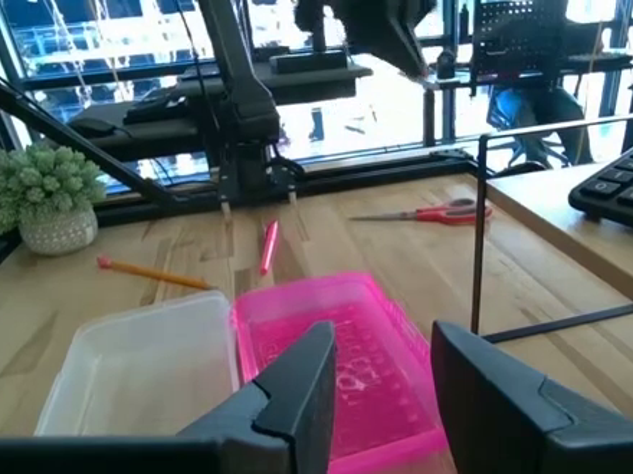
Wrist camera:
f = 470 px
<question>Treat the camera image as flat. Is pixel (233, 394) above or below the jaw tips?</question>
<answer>Pixel (233, 394) appears below the jaw tips in the camera image.</answer>
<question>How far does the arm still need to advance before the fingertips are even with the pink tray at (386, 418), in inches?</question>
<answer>The pink tray at (386, 418) is 7.0 in ahead.</answer>
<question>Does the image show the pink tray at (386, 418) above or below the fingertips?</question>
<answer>The pink tray at (386, 418) appears below the fingertips in the image.</answer>
